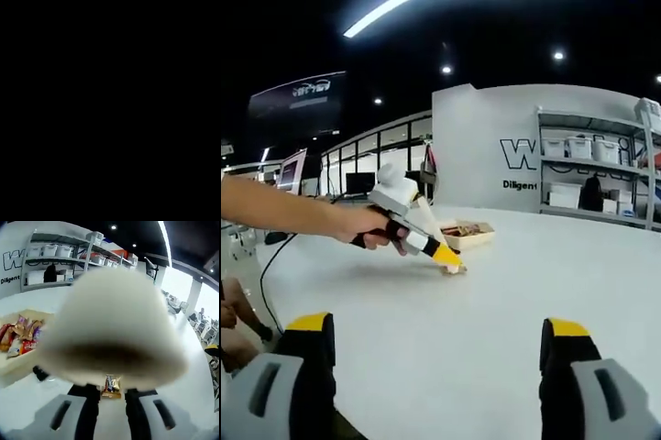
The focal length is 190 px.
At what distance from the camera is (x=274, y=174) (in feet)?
12.614

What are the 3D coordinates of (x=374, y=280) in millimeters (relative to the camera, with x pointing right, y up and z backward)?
(-111, -101, -297)

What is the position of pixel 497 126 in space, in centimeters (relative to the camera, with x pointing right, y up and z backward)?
(82.2, 135.9, -249.3)

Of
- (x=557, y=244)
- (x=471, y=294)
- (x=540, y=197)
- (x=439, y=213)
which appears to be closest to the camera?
(x=471, y=294)

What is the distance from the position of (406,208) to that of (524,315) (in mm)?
232

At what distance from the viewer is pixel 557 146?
68.95 inches

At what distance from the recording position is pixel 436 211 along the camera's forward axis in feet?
3.520

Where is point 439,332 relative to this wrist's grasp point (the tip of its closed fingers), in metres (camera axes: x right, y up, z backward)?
(-0.008, -0.058, -0.059)

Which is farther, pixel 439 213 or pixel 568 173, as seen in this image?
pixel 568 173

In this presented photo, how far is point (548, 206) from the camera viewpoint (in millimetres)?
1902

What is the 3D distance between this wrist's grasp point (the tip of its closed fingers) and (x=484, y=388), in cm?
7.9

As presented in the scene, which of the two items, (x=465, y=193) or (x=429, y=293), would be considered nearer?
(x=429, y=293)

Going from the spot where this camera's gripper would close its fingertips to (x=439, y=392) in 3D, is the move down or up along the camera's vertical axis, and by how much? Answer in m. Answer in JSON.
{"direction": "down", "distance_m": 0.072}

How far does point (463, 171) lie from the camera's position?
284.2 cm

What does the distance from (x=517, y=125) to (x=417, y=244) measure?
2.744 metres

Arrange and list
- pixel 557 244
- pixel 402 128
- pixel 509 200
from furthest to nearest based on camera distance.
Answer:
pixel 402 128
pixel 509 200
pixel 557 244

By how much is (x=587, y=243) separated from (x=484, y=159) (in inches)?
94.93

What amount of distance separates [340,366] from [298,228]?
0.710 ft

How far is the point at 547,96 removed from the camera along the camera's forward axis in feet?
6.703

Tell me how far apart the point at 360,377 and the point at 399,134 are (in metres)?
4.306

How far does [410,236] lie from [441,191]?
280.9cm

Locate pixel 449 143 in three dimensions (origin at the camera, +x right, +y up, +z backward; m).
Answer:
(0.141, 1.192, -2.837)

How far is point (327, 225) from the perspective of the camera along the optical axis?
10.32 inches

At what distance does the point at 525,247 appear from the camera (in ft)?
1.511

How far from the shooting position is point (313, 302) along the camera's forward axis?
216 millimetres

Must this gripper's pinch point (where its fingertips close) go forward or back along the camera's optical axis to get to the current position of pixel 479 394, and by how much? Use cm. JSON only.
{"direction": "back", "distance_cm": 2.2}
